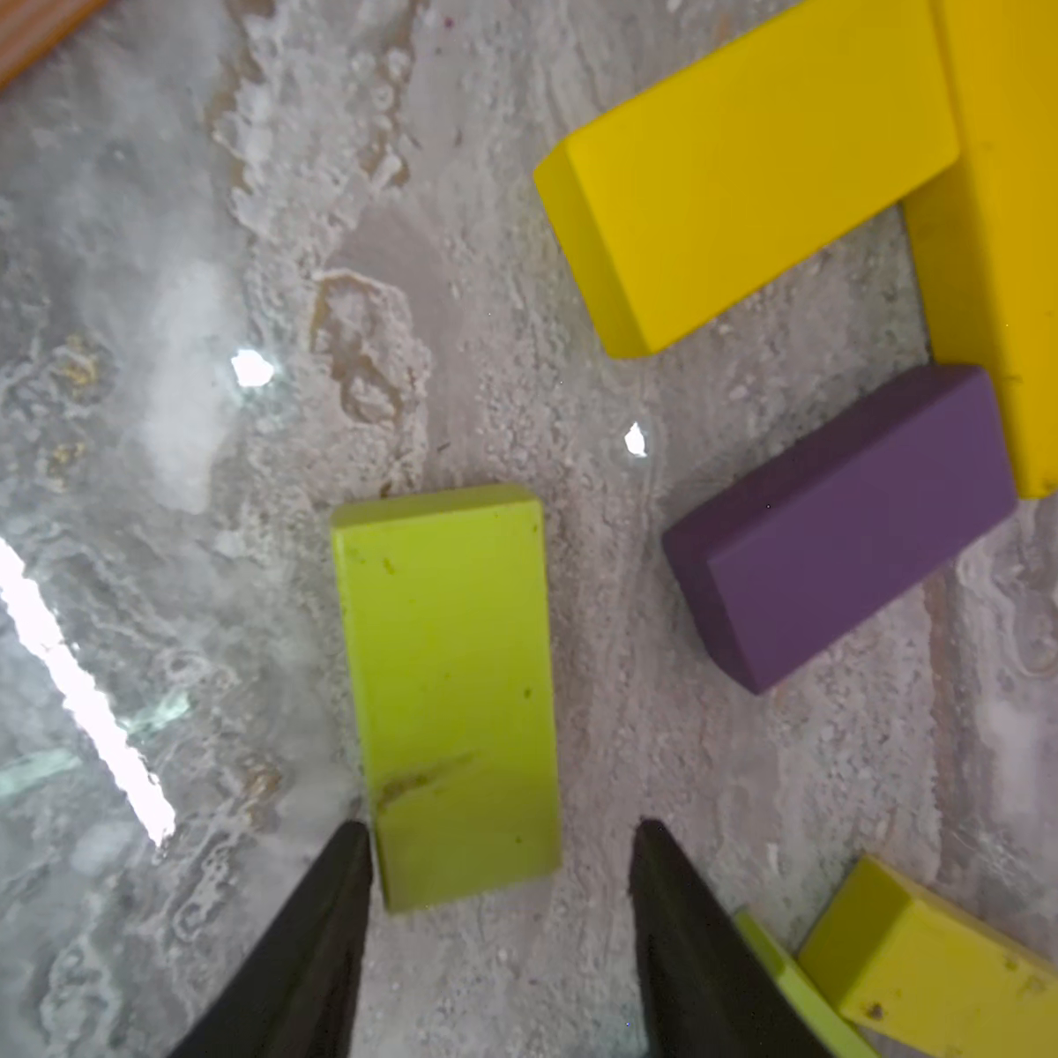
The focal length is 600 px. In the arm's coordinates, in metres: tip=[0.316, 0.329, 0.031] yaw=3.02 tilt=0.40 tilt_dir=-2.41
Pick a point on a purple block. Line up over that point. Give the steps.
Purple block: at (838, 523)
Where the gripper would land: (497, 856)
Offset right in the picture ≈ 0.059 m
Offset up in the picture ≈ 0.048 m
Picture right, in the arm's axes = (cos(yaw), sin(yaw)) = (cos(3.02), sin(3.02)) = (-0.993, 0.121)
Picture up, in the arm's axes = (-sin(yaw), cos(yaw)) = (-0.121, -0.993)
Move = offset right × picture right + offset up × picture up = 0.059 × (-0.993, 0.121) + 0.048 × (-0.121, -0.993) = (-0.064, -0.041) m
Goal = tip + move = (0.316, 0.329) + (-0.064, -0.041) = (0.252, 0.288) m
Length of the move = √((-0.064)² + (-0.041)²) = 0.076 m
Lined up already (within 0.02 m)? 0.076 ≥ 0.02, so no
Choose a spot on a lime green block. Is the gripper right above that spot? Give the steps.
Lime green block: at (448, 697)
Where the gripper would land: (497, 856)
Offset right in the picture ≈ -0.008 m
Offset up in the picture ≈ 0.027 m
Picture right, in the arm's axes = (cos(yaw), sin(yaw)) = (cos(3.02), sin(3.02)) = (-0.993, 0.121)
Picture up, in the arm's axes = (-sin(yaw), cos(yaw)) = (-0.121, -0.993)
Move = offset right × picture right + offset up × picture up = -0.008 × (-0.993, 0.121) + 0.027 × (-0.121, -0.993) = (0.005, -0.028) m
Goal = tip + move = (0.316, 0.329) + (0.005, -0.028) = (0.321, 0.301) m
Length of the move = √(0.005² + (-0.028)²) = 0.028 m
Lined up (within 0.02 m)? 0.028 ≥ 0.02, so no
